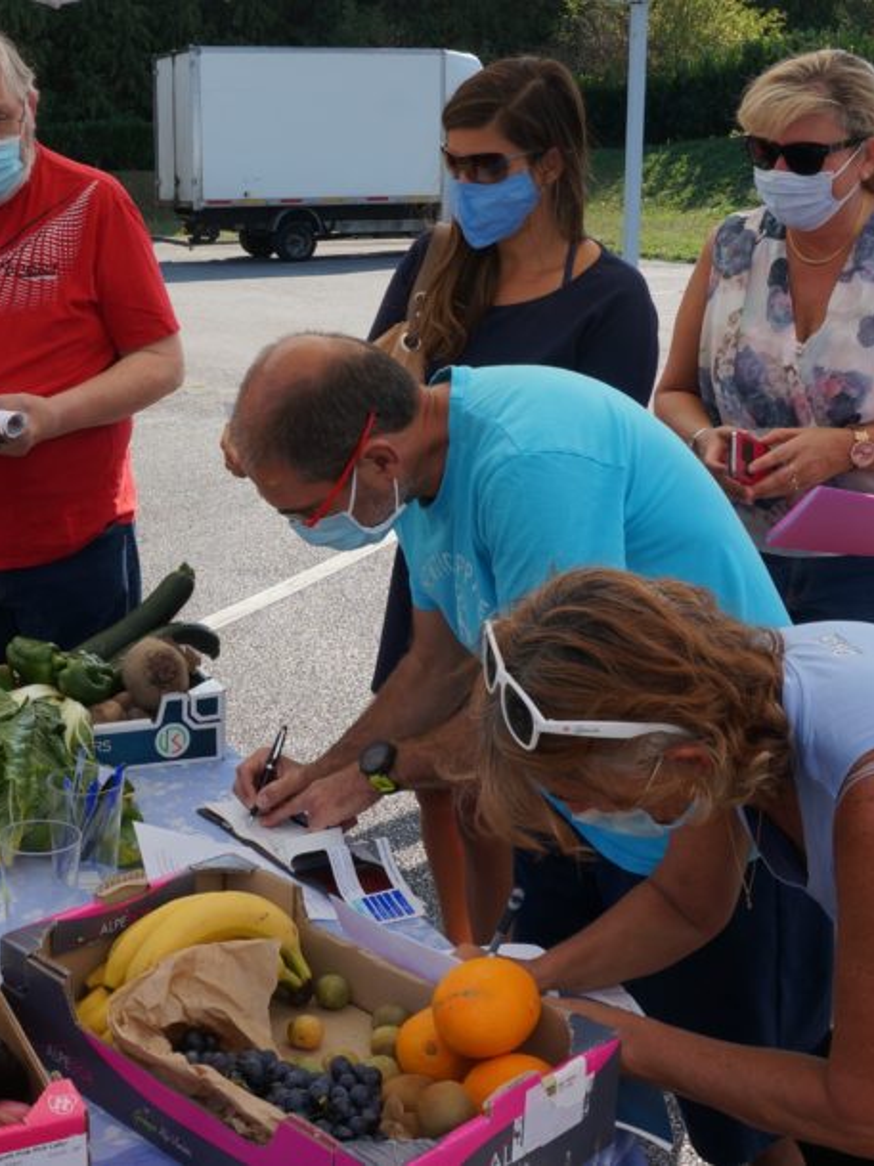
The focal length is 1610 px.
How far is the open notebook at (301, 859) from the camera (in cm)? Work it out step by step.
Opposite edges: (199, 807), (422, 916)
Real span ≈ 42.9 cm
Span in pixels = √((422 - 199)² + (916 - 807)²) = 248 px
Depth = focal length × real span / span in pixels = 1610 × 42.9 / 248 = 278.5 cm
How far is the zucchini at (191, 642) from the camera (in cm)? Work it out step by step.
Opposite edges: (155, 630), (220, 655)
Real span ≈ 15.0 cm
Span in pixels = √((220 - 155)² + (655 - 630)²) = 70 px
Depth = focal length × real span / span in pixels = 1610 × 15.0 / 70 = 345.0 cm
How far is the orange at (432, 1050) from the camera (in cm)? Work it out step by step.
Opposite edges: (415, 1012), (460, 1080)
Real span ≈ 10.5 cm
Span in pixels = √((460 - 415)² + (1080 - 1012)²) = 82 px
Depth = focal length × real span / span in pixels = 1610 × 10.5 / 82 = 206.2 cm
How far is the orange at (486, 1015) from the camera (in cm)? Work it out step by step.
Opposite edges: (430, 1009), (542, 1009)
Real span ≈ 14.1 cm
Span in pixels = 542 - 430 = 112 px
Depth = focal length × real span / span in pixels = 1610 × 14.1 / 112 = 202.7 cm
